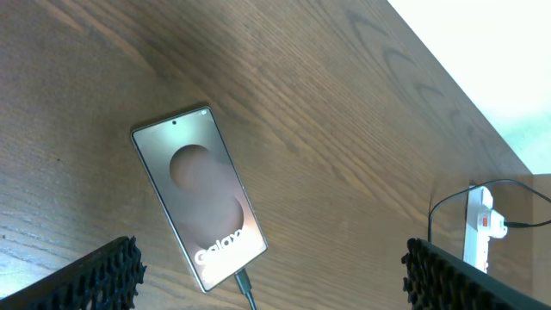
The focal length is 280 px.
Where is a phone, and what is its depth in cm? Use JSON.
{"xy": [181, 146], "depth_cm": 25.8}
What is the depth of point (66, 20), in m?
0.224
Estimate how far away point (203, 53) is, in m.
0.290
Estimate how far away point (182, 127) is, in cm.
25.9
